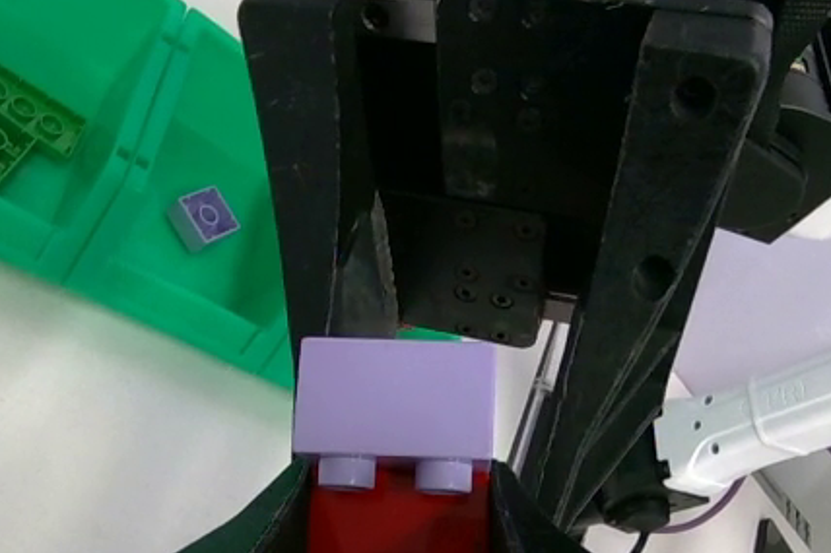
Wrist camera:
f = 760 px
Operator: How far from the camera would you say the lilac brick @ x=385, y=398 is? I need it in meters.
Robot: 0.121 meters
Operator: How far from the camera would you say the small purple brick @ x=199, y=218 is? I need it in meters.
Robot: 0.471 meters
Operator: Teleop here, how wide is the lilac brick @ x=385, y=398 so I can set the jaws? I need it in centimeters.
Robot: 1.9 centimeters
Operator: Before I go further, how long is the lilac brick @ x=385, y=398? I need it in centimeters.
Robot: 3.2 centimeters
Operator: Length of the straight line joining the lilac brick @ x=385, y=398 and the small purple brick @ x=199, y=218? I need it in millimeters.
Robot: 390 millimeters
